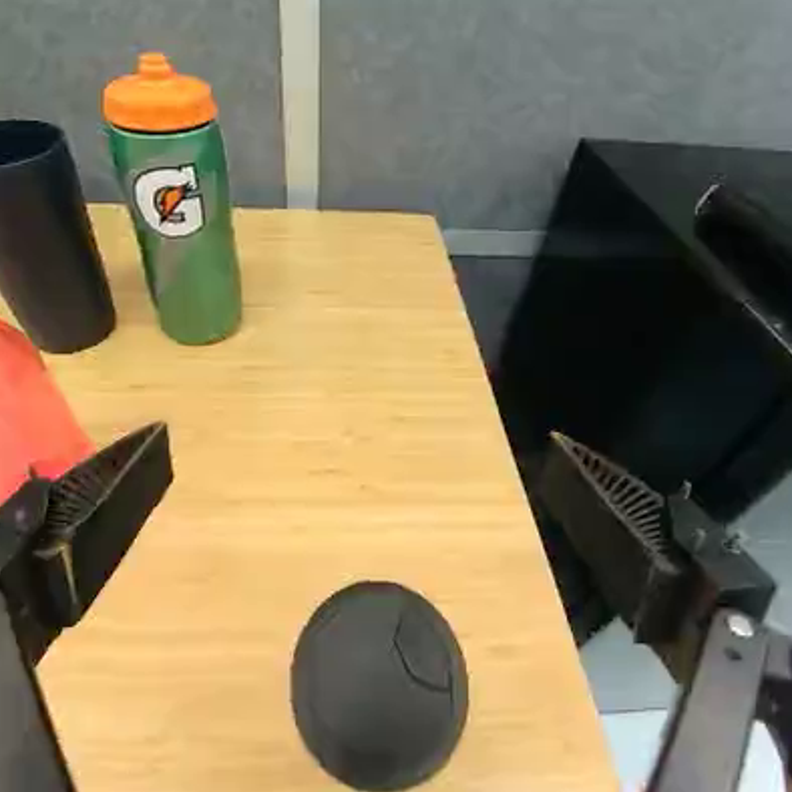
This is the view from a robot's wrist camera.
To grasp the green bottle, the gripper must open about 0.07 metres.
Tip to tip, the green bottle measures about 0.23 metres.
